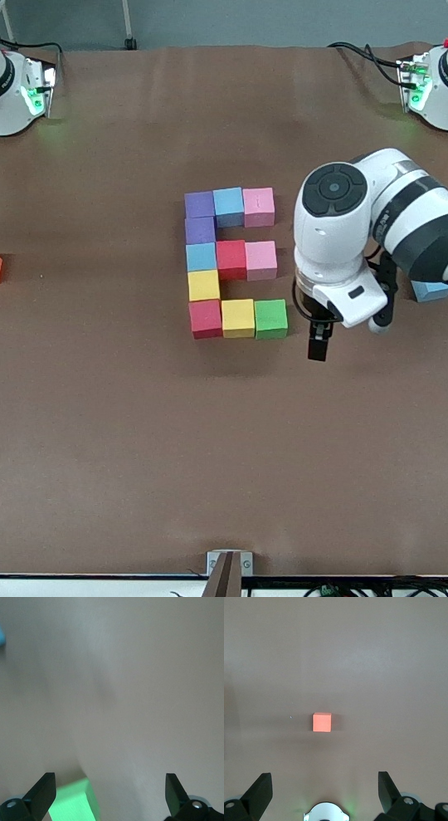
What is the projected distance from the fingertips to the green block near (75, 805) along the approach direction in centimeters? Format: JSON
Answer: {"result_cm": 10.4}
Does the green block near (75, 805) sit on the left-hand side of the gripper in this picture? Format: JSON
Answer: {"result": true}
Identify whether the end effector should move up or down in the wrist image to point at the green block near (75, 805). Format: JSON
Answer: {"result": "down"}
